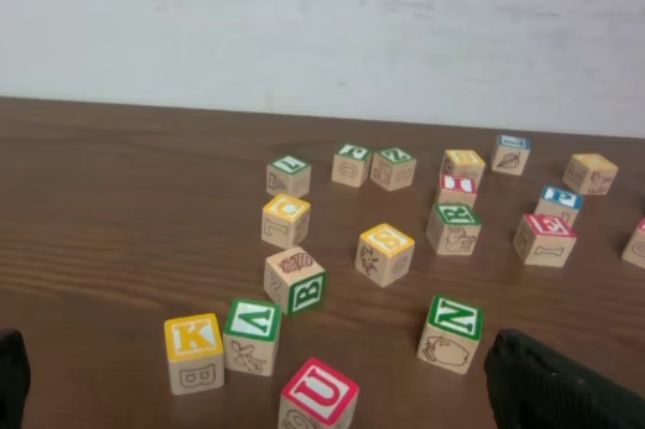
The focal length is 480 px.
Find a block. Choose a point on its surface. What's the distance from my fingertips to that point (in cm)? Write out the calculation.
Where the fingertips would meet: pixel (249, 357), depth ≈ 9.5 cm
Block: pixel (320, 393), depth ≈ 23.9 cm
Forward = object depth - fingertip depth = 23.9 - 9.5 = 14.4 cm
Right of the fingertips ≈ 3.4 cm
Down from the fingertips ≈ 6.9 cm
Total distance = √(forward² + right² + down²) = √(14.4² + 3.4² + 6.9²) = 16.3 cm
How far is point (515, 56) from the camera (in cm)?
55.6
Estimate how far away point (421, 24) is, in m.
0.548
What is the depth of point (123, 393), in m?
0.270
